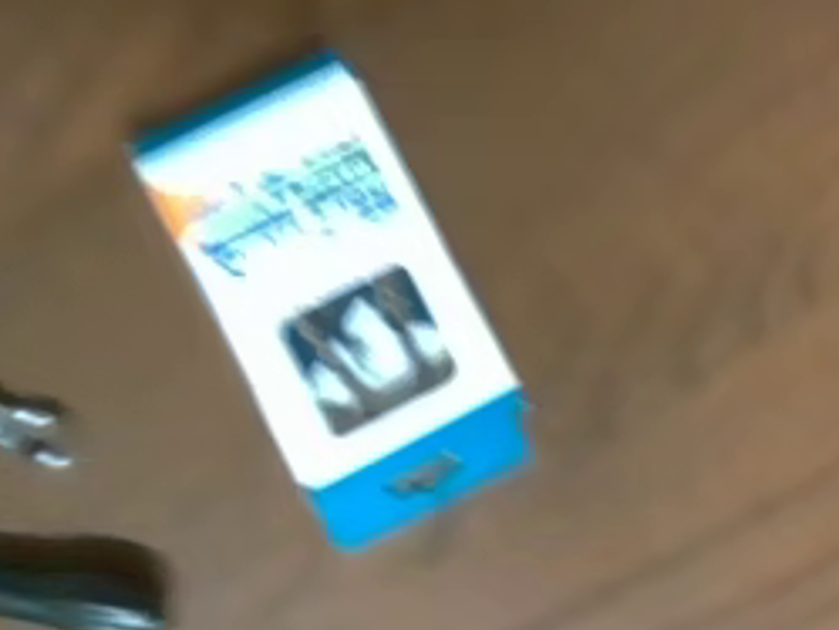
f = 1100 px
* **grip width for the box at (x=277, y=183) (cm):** 7.6
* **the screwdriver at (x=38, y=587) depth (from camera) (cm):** 34.8
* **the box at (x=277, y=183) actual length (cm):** 15.0
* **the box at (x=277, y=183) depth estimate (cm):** 34.9
